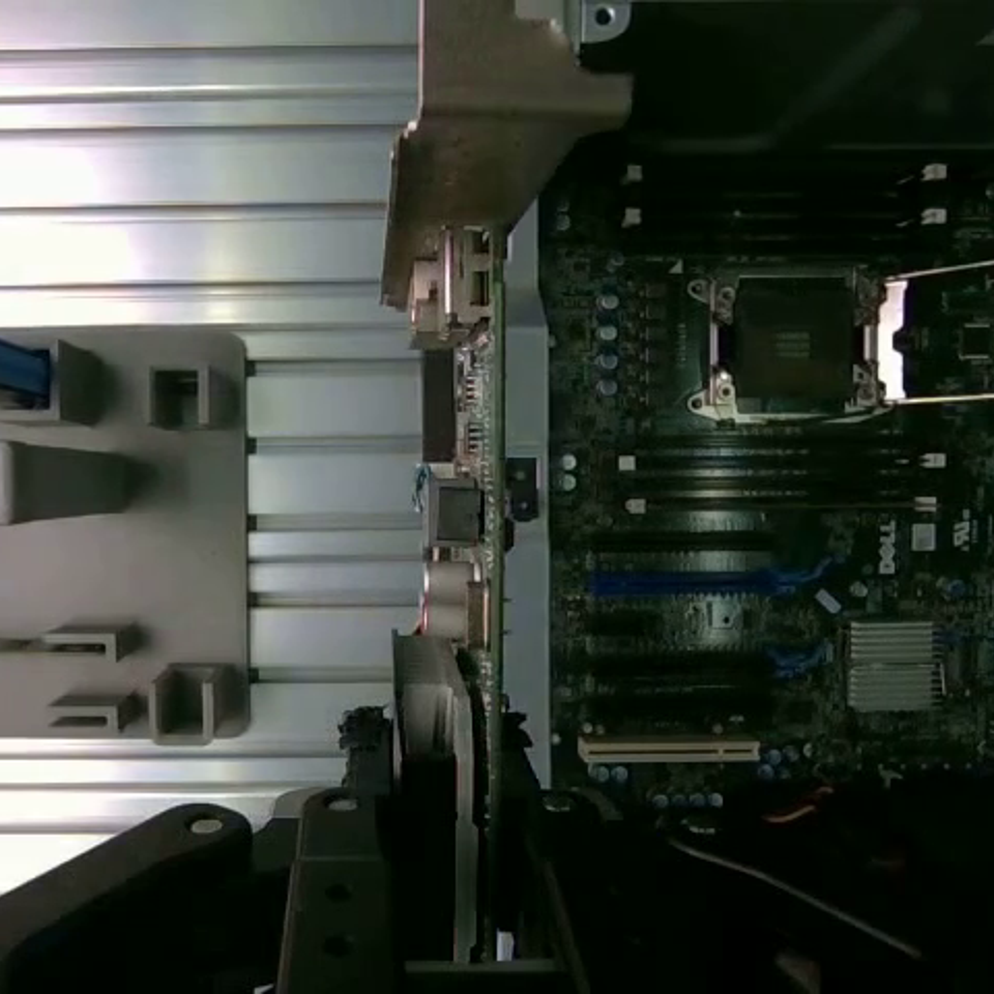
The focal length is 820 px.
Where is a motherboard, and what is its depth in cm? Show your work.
Pixel: (802, 413)
Edge pixels: (797, 158), (797, 781)
Span in the image = 781 - 158 = 623 px
Physical span ≈ 30.6 cm
Depth = focal length * physical span / span in the image = 820 * 30.6 / 623 = 40.3 cm
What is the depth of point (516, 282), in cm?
26.2
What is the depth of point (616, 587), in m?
0.399
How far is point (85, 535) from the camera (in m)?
0.417
